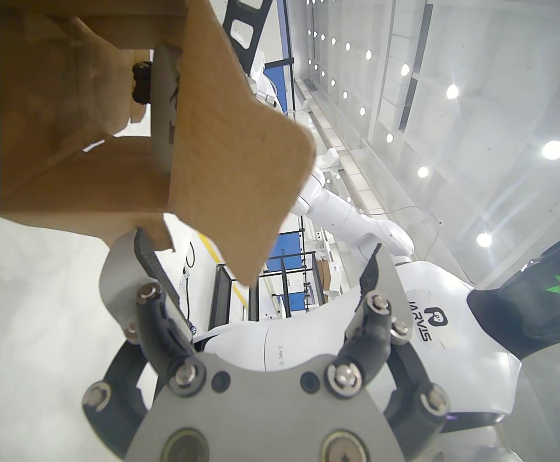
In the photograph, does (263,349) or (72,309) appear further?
(263,349)

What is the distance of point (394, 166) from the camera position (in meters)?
4.761

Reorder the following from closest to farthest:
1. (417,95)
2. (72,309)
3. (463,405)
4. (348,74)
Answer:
1. (72,309)
2. (463,405)
3. (417,95)
4. (348,74)

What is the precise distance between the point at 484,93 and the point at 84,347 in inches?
181.45

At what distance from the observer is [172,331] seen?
0.221 feet

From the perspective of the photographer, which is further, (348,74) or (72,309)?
(348,74)

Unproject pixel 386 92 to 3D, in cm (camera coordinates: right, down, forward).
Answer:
(259.1, -310.0, 439.3)

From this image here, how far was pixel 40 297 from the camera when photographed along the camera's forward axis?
0.184 metres

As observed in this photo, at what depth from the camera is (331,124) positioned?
20.928 ft

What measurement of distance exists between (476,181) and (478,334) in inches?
164.10

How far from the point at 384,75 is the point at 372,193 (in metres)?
2.640

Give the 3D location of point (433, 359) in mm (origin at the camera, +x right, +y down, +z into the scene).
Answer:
(251, 188, 298)

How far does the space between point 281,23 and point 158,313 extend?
3122 mm

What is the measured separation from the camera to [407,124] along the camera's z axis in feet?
13.599

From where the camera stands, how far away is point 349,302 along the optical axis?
0.440 meters

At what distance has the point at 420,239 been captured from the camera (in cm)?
432.2

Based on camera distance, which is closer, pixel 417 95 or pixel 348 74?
pixel 417 95

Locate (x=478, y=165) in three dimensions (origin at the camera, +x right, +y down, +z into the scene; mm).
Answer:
(3237, -1063, 2995)

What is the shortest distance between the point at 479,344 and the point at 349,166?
20.911 feet

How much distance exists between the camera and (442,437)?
11.76 inches

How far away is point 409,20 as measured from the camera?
10.762 ft

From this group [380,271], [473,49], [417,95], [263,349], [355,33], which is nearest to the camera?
[380,271]

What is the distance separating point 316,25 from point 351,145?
135.83 inches
